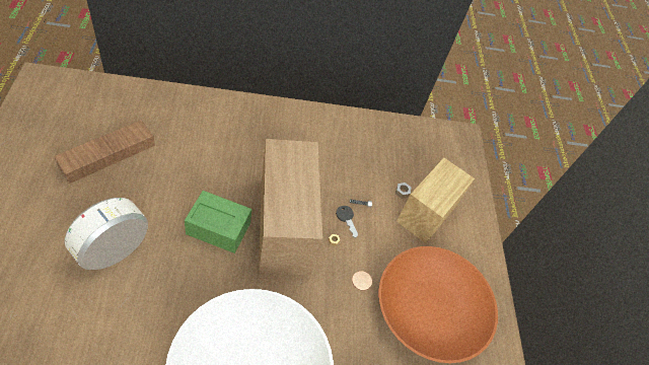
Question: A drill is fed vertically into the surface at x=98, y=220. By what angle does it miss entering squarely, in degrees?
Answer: 7°.

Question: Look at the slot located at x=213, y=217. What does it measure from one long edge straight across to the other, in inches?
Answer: 1.0 inches.

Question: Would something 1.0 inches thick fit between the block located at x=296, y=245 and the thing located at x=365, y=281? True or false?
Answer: True.

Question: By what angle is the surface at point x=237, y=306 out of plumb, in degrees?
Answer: 30°.

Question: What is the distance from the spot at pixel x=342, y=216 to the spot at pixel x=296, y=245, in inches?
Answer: 5.1 inches.

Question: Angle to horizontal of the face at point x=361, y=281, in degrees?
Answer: 0°.

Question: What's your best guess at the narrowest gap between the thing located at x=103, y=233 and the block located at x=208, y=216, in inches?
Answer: 1.6 inches.

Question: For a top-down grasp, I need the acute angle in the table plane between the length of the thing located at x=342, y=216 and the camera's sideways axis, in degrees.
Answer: 69°.

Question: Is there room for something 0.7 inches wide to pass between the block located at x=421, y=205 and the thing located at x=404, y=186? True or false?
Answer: False.

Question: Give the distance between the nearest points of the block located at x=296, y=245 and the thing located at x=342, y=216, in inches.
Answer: 1.4 inches.

